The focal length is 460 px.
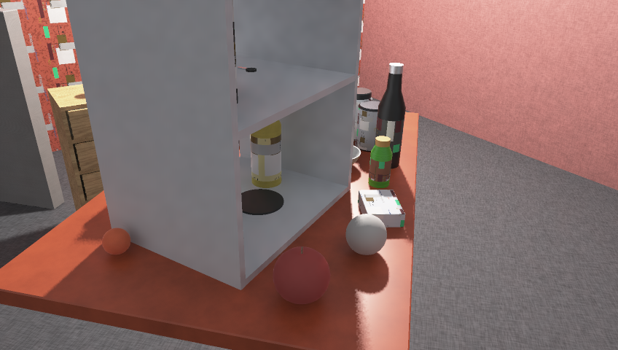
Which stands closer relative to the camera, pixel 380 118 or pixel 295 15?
pixel 295 15

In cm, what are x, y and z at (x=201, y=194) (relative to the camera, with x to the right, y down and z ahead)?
(-14.9, 2.7, 64.0)

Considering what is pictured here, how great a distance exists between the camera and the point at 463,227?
252.5cm

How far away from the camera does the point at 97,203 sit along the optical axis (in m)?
0.889

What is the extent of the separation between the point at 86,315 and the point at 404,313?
17.47 inches

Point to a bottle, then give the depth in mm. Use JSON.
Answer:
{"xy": [266, 156], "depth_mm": 904}

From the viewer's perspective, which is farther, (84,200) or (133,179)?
(84,200)

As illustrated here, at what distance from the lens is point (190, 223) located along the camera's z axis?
67.7 centimetres

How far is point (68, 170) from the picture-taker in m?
2.196

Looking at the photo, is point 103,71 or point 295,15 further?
point 295,15

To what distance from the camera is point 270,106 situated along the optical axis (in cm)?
66.9

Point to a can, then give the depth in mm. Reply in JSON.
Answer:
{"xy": [366, 125], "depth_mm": 1108}

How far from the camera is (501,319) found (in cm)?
190.5

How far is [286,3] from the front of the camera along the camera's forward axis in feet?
2.826

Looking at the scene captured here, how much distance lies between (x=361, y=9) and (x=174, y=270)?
534mm

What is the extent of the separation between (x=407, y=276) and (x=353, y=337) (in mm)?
156

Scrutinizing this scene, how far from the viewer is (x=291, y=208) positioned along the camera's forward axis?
86.4cm

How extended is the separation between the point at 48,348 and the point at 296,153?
1378mm

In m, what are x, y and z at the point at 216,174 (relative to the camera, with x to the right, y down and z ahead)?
(-0.121, 0.000, 0.609)
